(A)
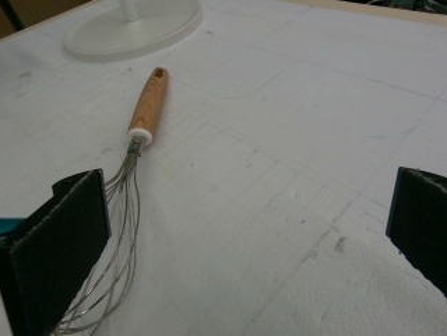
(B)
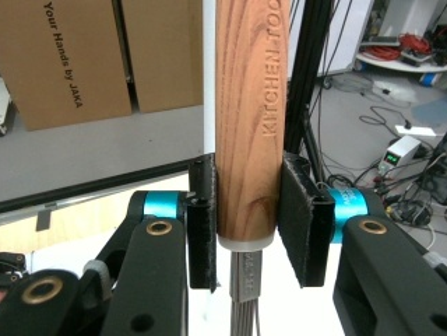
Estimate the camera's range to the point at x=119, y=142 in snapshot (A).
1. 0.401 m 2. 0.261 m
2. 0.261 m
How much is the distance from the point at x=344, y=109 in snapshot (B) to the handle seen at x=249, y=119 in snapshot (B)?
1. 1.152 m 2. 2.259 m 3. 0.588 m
2. 2.259 m
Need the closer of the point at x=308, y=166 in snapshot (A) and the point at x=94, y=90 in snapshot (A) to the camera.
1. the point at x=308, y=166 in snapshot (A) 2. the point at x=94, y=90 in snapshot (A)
1. the point at x=308, y=166 in snapshot (A)
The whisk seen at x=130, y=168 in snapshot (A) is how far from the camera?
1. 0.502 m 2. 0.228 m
2. 0.228 m
